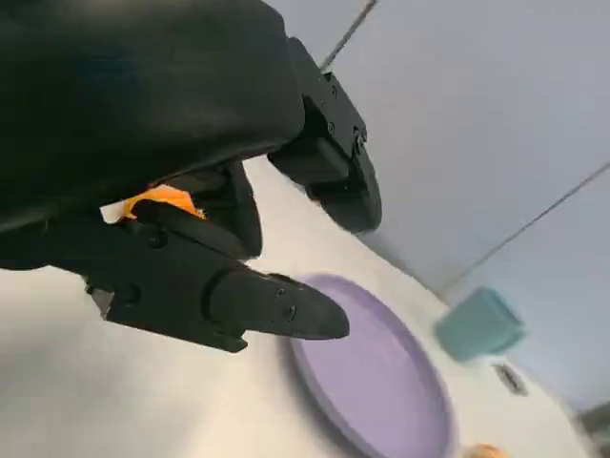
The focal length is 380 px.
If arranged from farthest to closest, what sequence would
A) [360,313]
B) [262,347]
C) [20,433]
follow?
[360,313], [262,347], [20,433]

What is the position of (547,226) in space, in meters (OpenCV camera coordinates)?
(0.348, -0.006, 0.546)

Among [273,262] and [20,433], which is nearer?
[20,433]

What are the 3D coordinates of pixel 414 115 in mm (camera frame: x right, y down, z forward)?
(143, -158, 514)

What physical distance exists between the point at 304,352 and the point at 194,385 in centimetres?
9.5

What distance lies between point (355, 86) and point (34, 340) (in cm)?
45.5

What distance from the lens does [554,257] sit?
22.32 inches

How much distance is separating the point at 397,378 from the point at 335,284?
4.59 inches

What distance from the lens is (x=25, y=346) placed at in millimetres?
190

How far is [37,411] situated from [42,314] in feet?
0.172

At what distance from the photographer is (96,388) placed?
0.201m

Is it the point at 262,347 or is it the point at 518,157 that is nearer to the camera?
the point at 262,347

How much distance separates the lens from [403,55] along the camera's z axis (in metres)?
0.479

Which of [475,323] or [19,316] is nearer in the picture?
[19,316]

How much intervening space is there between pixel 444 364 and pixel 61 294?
1.510 ft

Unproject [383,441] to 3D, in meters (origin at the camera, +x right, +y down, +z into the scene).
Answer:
(0.061, 0.176, 0.310)

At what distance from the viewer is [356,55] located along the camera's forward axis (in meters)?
0.490

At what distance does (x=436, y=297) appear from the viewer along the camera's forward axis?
65.8cm

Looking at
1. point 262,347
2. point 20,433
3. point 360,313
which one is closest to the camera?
point 20,433

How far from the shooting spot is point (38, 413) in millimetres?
176

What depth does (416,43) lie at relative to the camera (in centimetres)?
46.9

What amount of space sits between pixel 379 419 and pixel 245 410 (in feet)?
0.451

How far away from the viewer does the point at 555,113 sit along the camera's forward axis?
0.472 meters
